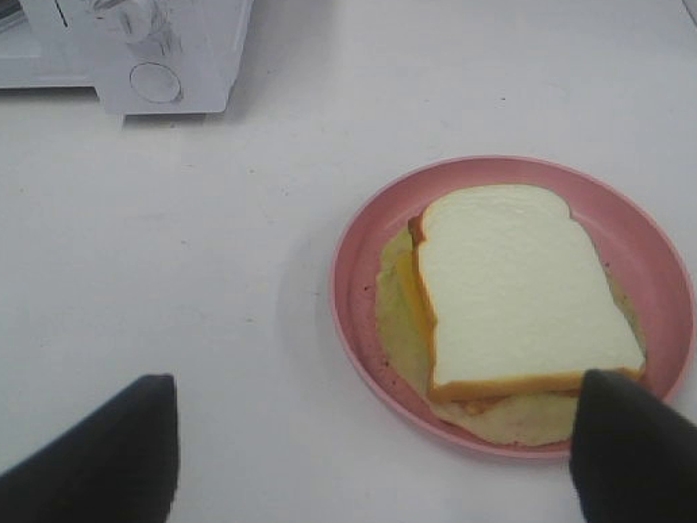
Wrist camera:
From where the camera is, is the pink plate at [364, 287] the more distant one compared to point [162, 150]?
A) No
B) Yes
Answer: A)
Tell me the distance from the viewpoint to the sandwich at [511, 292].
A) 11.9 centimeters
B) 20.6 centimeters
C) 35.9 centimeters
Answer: C)
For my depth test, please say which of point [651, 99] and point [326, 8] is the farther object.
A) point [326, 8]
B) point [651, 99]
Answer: A)
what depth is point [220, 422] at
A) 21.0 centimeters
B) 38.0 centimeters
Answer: B)
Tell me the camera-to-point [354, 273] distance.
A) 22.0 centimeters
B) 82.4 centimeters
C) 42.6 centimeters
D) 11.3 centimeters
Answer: C)
